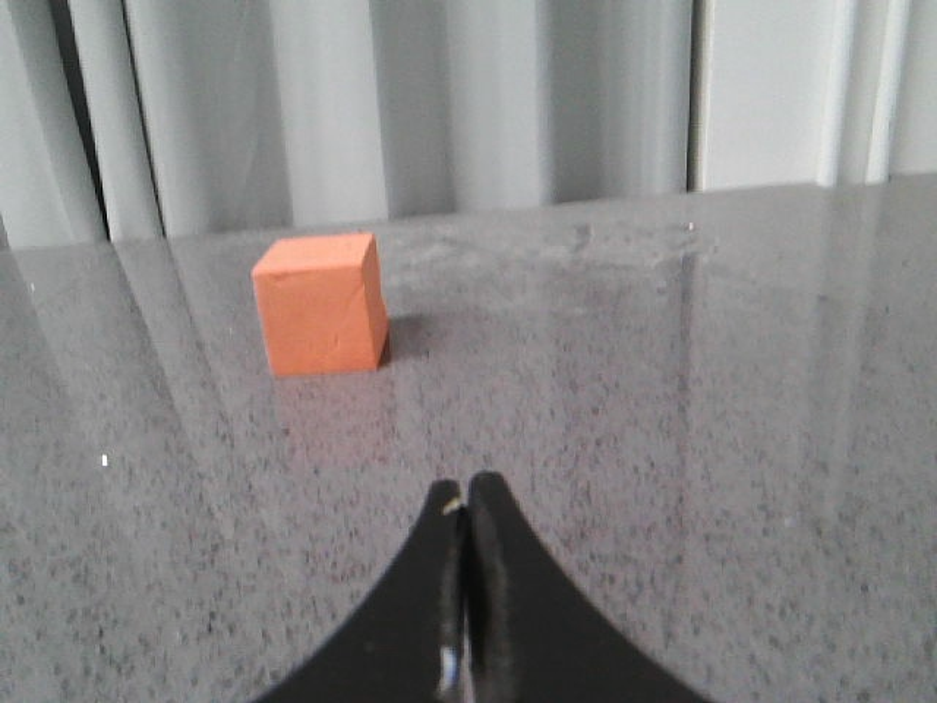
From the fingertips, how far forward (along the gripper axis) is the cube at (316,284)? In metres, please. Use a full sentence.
Measured along the approach axis, the fingertips are short of the cube at (316,284) by 0.258 metres.
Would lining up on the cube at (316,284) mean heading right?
No.
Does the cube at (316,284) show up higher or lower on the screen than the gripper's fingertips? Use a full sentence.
The cube at (316,284) is higher in the photo.
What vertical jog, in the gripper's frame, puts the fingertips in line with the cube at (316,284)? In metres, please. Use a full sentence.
The up/down move of the end effector in its own frame that lines it up with the cube at (316,284) is 0.034 metres down.
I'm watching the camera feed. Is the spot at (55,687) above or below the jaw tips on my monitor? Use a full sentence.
The spot at (55,687) appears below the jaw tips in the 2D image.
